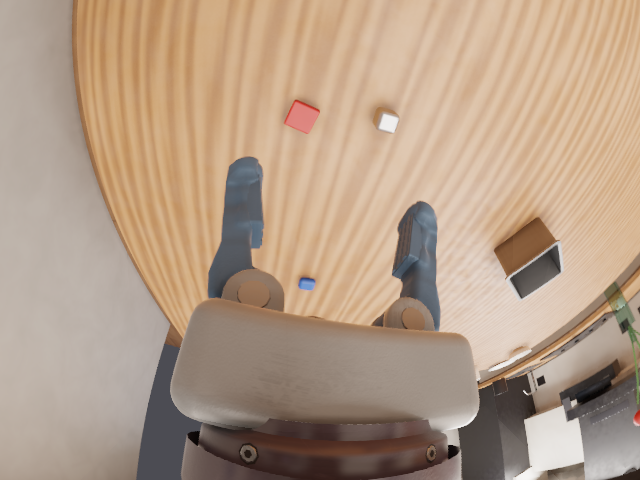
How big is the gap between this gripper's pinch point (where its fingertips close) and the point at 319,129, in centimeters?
20.3

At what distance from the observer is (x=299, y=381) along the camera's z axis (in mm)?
40

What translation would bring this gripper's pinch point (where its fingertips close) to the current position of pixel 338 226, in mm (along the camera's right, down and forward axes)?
(22, 1, 281)

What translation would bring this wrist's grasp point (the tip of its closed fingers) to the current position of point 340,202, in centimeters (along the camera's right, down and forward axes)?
(2.3, -3.4, 24.7)

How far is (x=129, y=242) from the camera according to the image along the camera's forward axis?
43.9cm

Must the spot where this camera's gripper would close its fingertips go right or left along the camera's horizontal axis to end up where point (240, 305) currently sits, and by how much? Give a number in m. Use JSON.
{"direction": "left", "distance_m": 0.025}

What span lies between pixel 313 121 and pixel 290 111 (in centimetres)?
3.0

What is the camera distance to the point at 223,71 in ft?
0.750

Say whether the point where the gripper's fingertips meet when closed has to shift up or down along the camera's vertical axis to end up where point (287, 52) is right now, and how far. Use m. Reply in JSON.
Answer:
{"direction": "up", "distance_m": 0.187}

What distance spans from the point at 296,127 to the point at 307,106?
0.098 ft

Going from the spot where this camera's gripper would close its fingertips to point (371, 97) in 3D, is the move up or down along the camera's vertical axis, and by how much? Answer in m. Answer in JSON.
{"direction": "up", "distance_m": 0.147}

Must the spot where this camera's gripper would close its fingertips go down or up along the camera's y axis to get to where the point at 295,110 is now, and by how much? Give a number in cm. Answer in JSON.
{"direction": "up", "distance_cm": 12.8}

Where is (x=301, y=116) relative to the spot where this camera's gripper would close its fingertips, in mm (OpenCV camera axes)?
(-30, -123, 143)

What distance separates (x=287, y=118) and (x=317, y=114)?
0.118 ft

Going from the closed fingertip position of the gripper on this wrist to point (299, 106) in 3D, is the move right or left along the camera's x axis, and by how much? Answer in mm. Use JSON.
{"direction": "left", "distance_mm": 32}

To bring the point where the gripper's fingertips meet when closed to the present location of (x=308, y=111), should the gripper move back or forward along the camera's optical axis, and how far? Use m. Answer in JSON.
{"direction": "forward", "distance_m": 0.139}

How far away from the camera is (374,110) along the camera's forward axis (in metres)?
0.266

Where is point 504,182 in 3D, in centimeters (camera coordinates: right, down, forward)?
(30.9, -9.6, 32.2)

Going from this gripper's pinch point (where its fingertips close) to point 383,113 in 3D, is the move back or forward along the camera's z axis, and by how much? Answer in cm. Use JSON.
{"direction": "forward", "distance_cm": 12.2}

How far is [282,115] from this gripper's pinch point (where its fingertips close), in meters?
0.208
